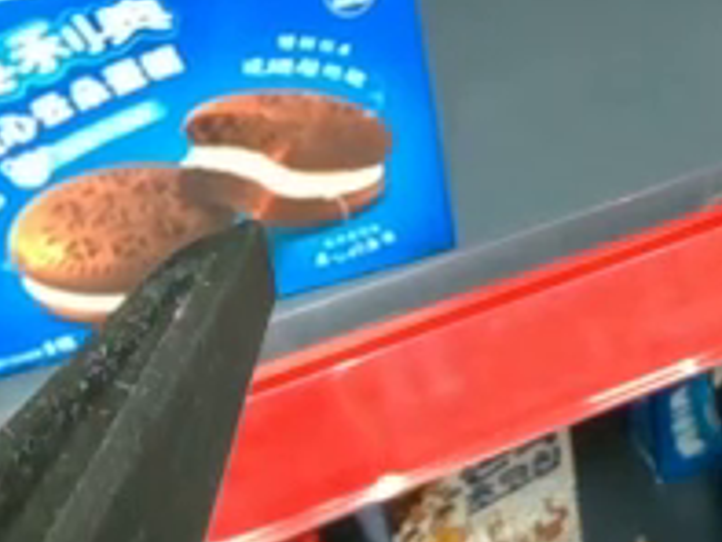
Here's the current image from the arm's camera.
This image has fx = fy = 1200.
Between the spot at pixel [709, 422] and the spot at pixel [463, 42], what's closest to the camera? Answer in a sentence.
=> Checking the spot at pixel [709, 422] against the spot at pixel [463, 42], the one with less depth is the spot at pixel [463, 42].
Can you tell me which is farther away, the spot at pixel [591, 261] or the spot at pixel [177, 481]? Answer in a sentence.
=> Between the spot at pixel [591, 261] and the spot at pixel [177, 481], the object deeper in the scene is the spot at pixel [591, 261].
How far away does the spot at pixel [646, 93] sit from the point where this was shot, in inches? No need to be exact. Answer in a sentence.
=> From where the picture was taken, the spot at pixel [646, 93] is about 13 inches away.
